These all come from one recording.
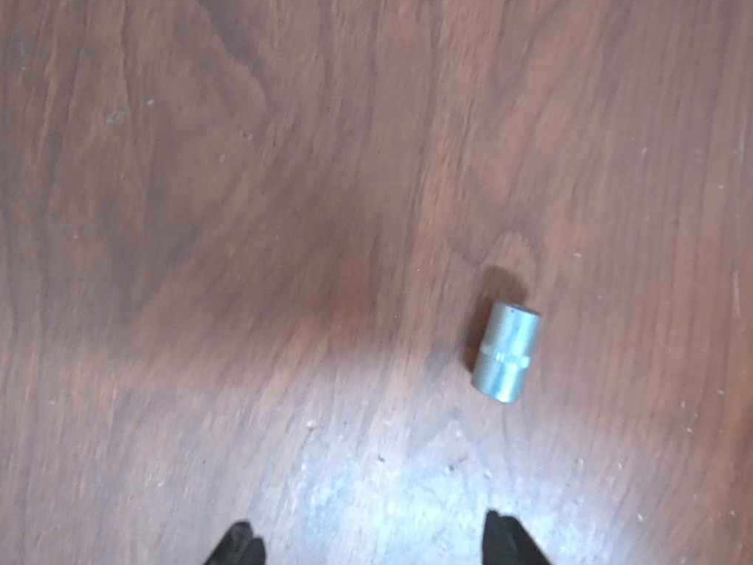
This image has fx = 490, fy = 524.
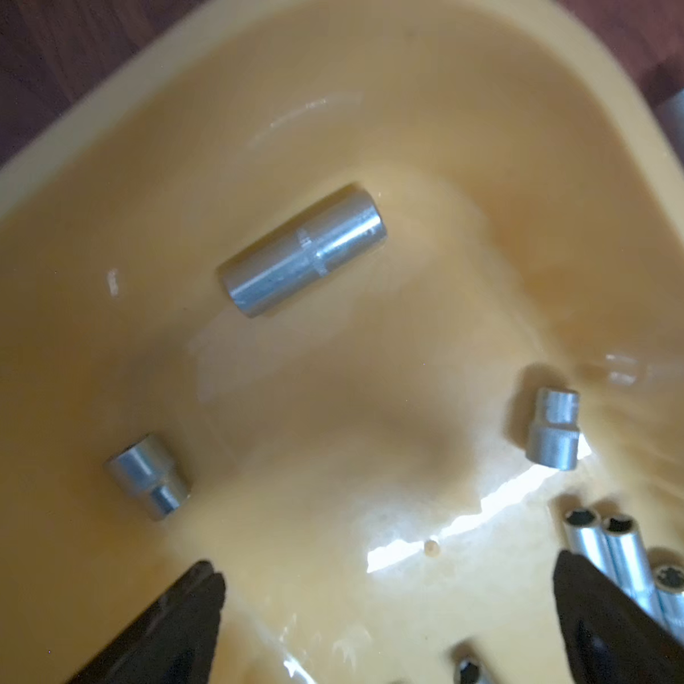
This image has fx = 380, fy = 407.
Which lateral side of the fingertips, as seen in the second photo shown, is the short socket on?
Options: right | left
right
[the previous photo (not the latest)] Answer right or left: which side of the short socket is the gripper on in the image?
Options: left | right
left
